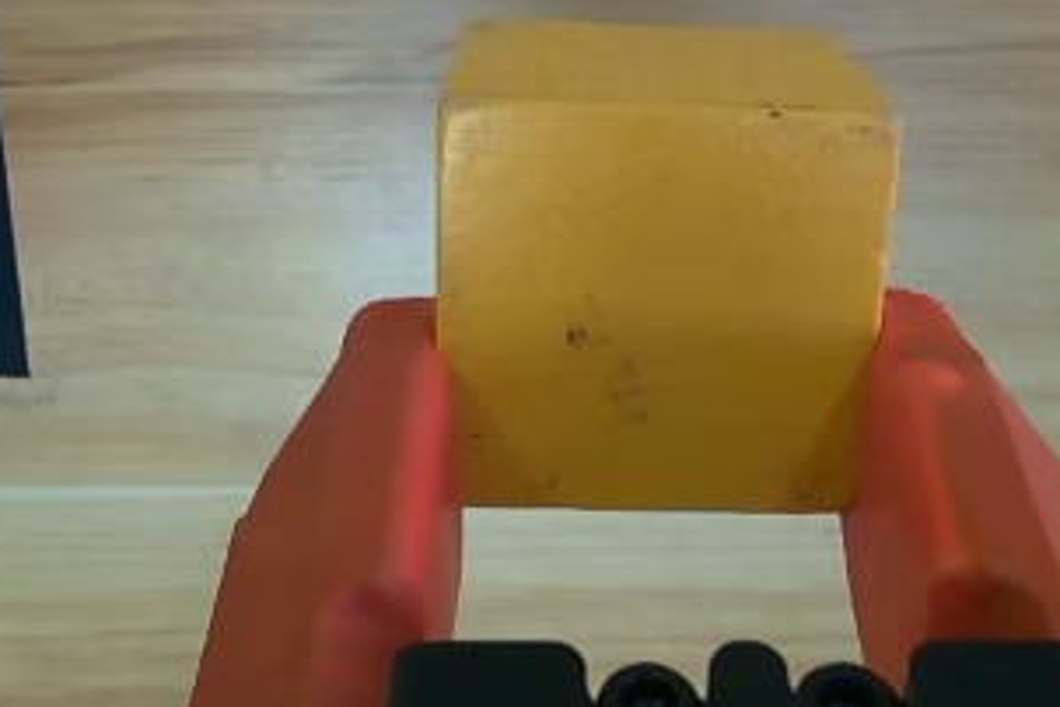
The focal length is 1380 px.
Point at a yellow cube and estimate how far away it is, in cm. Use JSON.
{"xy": [666, 201], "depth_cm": 12.2}
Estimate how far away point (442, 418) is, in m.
0.123
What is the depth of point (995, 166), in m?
0.301
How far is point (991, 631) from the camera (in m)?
0.099
